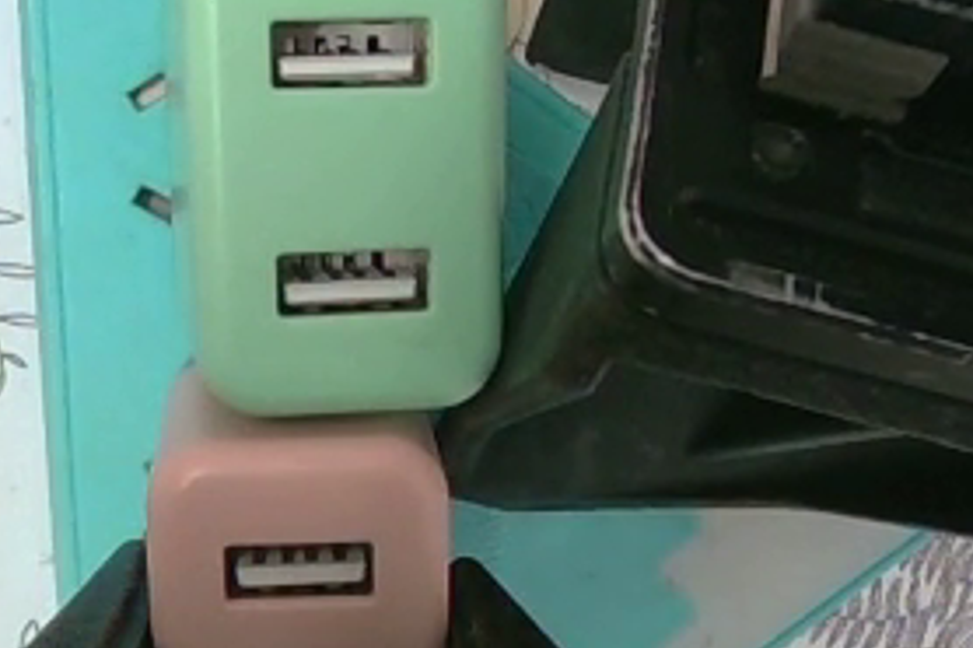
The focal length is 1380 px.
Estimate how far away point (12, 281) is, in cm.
18.1
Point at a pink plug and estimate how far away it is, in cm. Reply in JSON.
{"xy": [295, 534], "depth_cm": 11.9}
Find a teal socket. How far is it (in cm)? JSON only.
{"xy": [341, 33], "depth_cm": 10.8}
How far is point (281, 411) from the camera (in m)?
0.118
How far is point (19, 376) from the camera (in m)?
0.184
